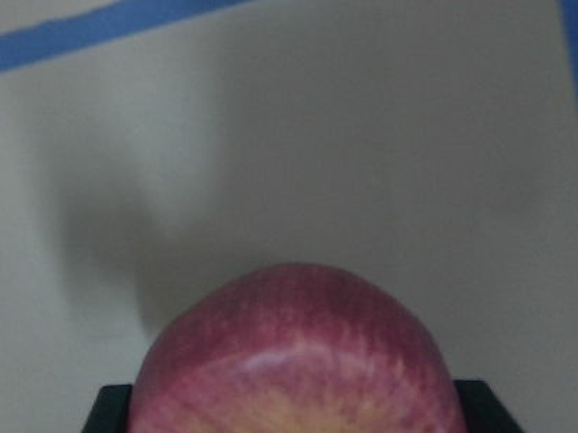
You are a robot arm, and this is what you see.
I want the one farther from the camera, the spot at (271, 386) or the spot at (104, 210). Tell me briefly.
It would be the spot at (104, 210).
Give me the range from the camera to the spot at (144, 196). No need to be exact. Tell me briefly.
Roughly 19 centimetres.
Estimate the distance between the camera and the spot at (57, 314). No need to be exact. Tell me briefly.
Estimated at 20 centimetres.
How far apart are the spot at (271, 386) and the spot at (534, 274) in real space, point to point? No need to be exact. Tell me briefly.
Best guess: 11 centimetres.
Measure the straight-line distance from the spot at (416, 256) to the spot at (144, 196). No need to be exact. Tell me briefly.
8 centimetres
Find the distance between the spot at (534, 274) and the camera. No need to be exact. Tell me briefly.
It's 20 centimetres away.
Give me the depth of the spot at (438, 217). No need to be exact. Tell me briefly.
Estimated at 19 centimetres.
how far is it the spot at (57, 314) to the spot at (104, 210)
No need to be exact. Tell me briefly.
The distance is about 4 centimetres.
